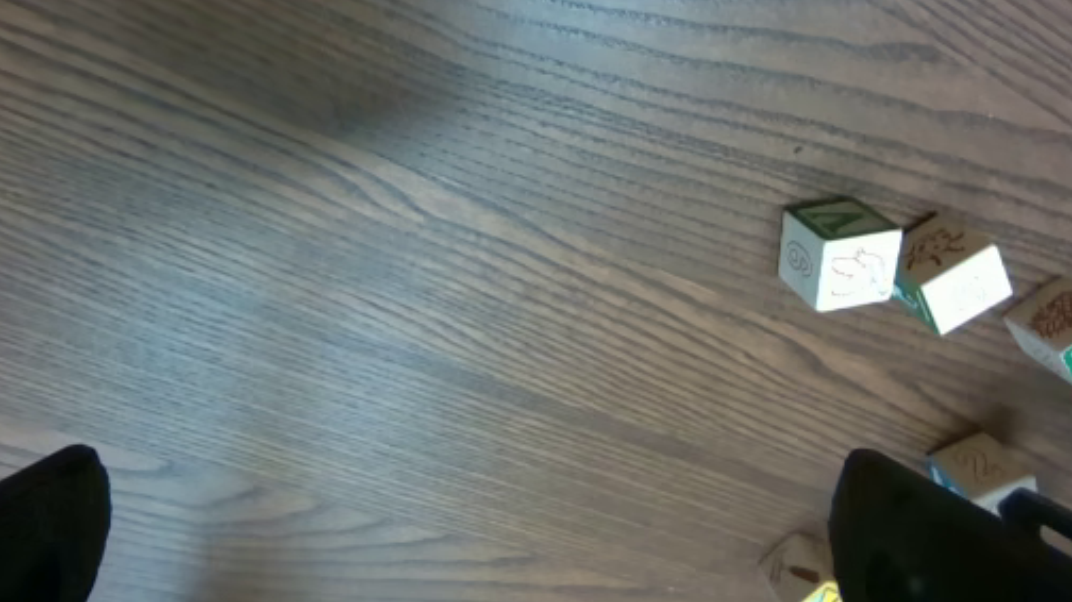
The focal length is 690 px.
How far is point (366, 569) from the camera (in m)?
0.336
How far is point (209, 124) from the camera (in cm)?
23.1
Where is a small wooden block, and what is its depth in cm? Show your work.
Location: (951, 269)
Edge pixels: (918, 226), (972, 317)
Span in pixels = sqrt((972 - 918)**2 + (317 - 226)**2) = 106 px
Actual span ~ 4.0 cm
Depth = focal length * actual span / span in pixels = 690 * 4.0 / 106 = 26.0 cm
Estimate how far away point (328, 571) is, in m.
0.333
